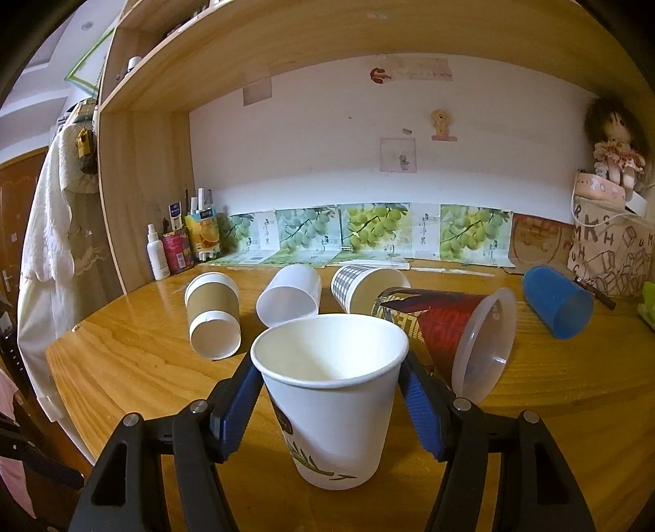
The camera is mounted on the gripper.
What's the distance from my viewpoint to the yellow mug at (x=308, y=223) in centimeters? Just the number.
not in this picture
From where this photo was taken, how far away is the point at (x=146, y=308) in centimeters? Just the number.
36.0
